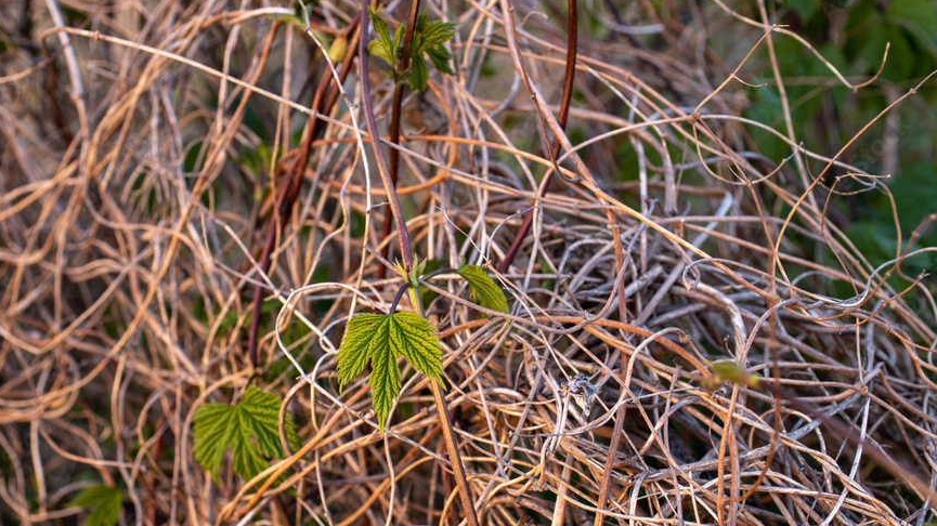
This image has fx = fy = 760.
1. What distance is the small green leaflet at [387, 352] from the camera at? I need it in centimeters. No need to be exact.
It's roughly 29 cm from the lens.
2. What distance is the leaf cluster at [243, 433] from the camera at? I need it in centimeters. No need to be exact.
It's roughly 36 cm from the lens.
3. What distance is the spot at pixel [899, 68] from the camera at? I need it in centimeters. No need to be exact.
It's roughly 53 cm from the lens.
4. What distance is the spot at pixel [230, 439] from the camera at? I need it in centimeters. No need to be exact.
It's roughly 36 cm from the lens.
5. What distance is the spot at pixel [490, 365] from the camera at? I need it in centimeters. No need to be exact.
It's roughly 36 cm from the lens.
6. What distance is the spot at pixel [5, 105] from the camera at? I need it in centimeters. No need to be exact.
It's roughly 53 cm from the lens.
